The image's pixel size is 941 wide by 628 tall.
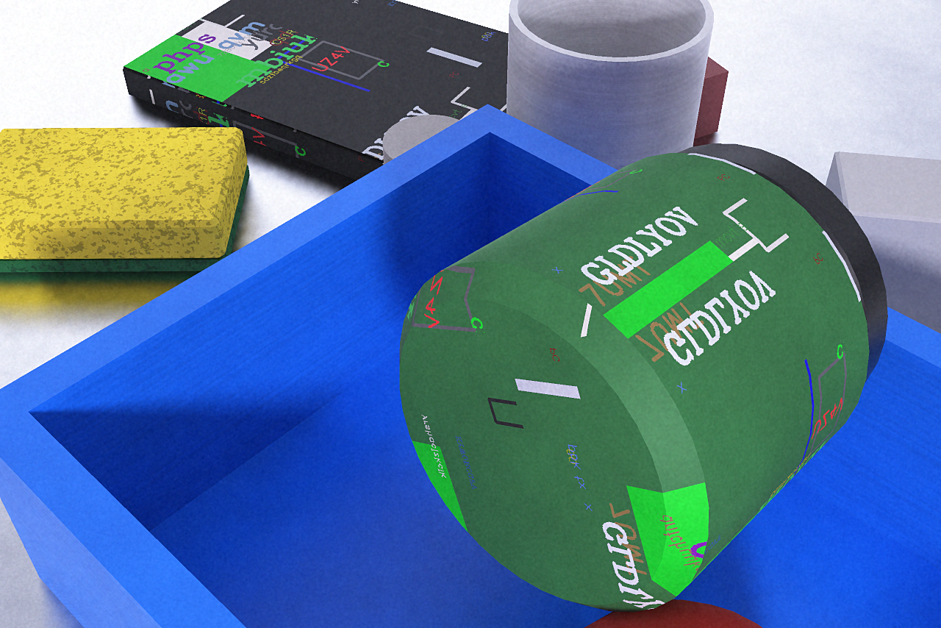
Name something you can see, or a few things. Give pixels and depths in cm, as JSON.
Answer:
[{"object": "book", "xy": [323, 73], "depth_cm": 51.0}]

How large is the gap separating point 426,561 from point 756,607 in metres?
0.099

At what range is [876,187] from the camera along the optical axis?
14.73 inches

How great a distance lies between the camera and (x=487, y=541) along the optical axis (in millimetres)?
263

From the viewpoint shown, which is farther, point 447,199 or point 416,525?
point 447,199

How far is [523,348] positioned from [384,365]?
171 millimetres

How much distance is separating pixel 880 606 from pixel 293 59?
358mm

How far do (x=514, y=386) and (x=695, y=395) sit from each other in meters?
0.040

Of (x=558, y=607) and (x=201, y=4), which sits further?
(x=201, y=4)

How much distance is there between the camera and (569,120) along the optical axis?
39.4 cm

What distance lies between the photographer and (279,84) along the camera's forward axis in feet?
1.651

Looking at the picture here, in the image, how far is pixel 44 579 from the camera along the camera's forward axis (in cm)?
32.1

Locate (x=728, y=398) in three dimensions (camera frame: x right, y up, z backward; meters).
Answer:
(0.052, -0.017, -0.217)

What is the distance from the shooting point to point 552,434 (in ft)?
0.747

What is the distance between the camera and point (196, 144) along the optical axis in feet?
1.476

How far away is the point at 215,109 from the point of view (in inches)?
19.55

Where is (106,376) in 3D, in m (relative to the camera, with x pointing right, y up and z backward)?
(-0.098, -0.017, -0.290)

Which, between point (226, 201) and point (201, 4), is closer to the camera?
point (226, 201)
